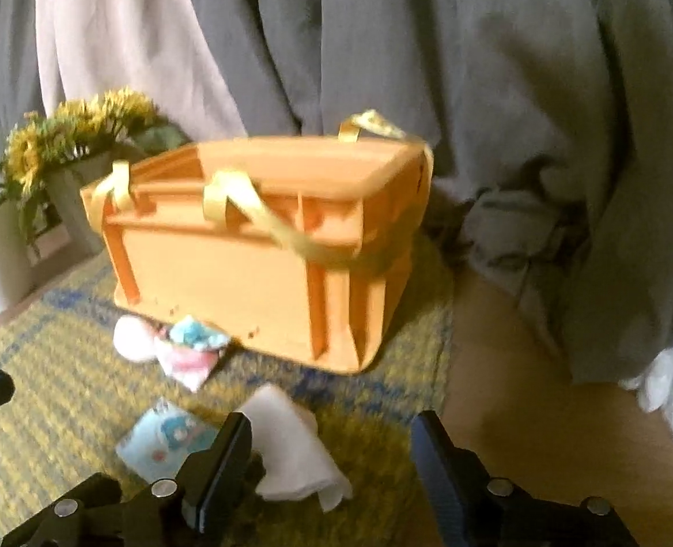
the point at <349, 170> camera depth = 35.6 cm
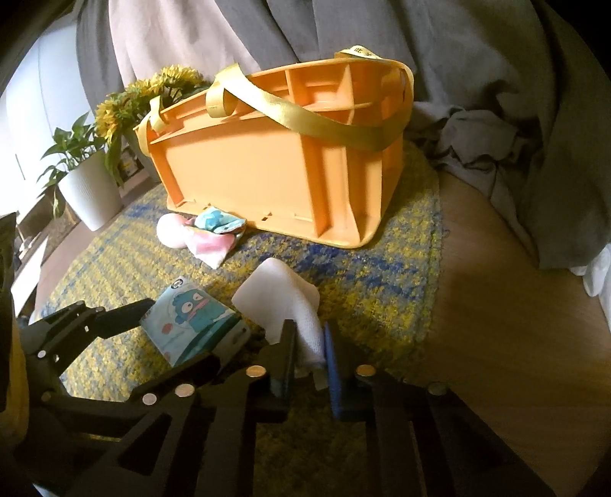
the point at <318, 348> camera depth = 10.4 cm
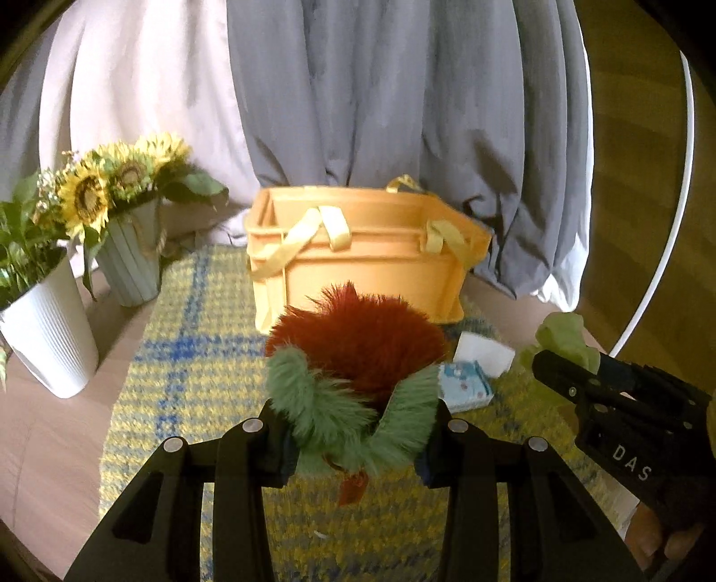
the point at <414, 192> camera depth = 43.9 cm
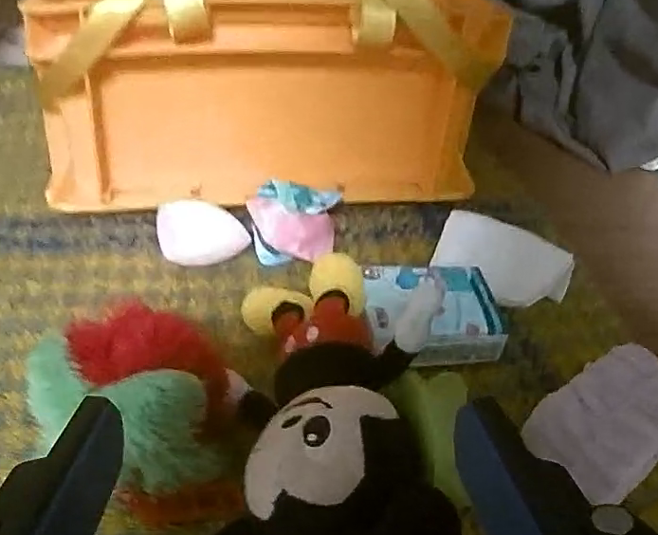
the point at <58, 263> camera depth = 31.4 cm
